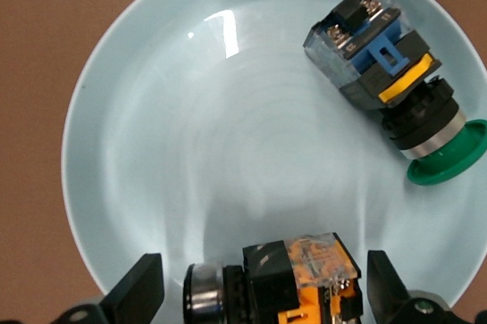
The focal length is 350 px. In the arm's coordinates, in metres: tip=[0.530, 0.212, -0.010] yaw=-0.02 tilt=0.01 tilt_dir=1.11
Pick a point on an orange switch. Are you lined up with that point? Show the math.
Orange switch: pixel (299, 286)
Going straight down, the gripper lands at: (267, 259)
Error right in the image ≈ 0.015 m
Error up in the image ≈ 0.011 m (as if seen from straight overhead; perspective puts the point's pixel below the landing spot)
Image right, in the arm's axes = (cos(yaw), sin(yaw)) = (cos(-0.02), sin(-0.02)) = (1.000, -0.020)
Image up, in the arm's axes = (-sin(yaw), cos(yaw)) = (0.020, 1.000)
Move = error right * image right + error up * image up = 0.015 * (1.000, -0.020) + 0.011 * (0.020, 1.000) = (0.015, 0.011) m
Goal = tip + move = (0.530, 0.212) + (0.015, 0.011) = (0.545, 0.223) m
Length of the move = sqrt(0.015^2 + 0.011^2) = 0.019 m
Lined up (within 0.02 m)? 0.019 < 0.02, so yes
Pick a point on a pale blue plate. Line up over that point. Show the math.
Pale blue plate: pixel (180, 116)
Going straight down, the gripper lands at: (267, 259)
Error right in the image ≈ -0.037 m
Error up in the image ≈ 0.069 m
Image right, in the arm's axes = (cos(yaw), sin(yaw)) = (cos(-0.02), sin(-0.02)) = (1.000, -0.020)
Image up, in the arm's axes = (-sin(yaw), cos(yaw)) = (0.020, 1.000)
Move = error right * image right + error up * image up = -0.037 * (1.000, -0.020) + 0.069 * (0.020, 1.000) = (-0.036, 0.070) m
Goal = tip + move = (0.530, 0.212) + (-0.036, 0.070) = (0.494, 0.282) m
Length of the move = sqrt((-0.036)^2 + 0.070^2) = 0.079 m
Lined up before the move (within 0.02 m)? 0.079 >= 0.02, so no
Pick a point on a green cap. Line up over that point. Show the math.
Green cap: pixel (452, 156)
Going straight down, the gripper lands at: (267, 259)
Error right in the image ≈ 0.076 m
Error up in the image ≈ 0.053 m
Image right, in the arm's axes = (cos(yaw), sin(yaw)) = (cos(-0.02), sin(-0.02)) = (1.000, -0.020)
Image up, in the arm's axes = (-sin(yaw), cos(yaw)) = (0.020, 1.000)
Move = error right * image right + error up * image up = 0.076 * (1.000, -0.020) + 0.053 * (0.020, 1.000) = (0.077, 0.051) m
Goal = tip + move = (0.530, 0.212) + (0.077, 0.051) = (0.607, 0.263) m
Length of the move = sqrt(0.077^2 + 0.051^2) = 0.092 m
Lined up before the move (within 0.02 m)? 0.092 >= 0.02, so no
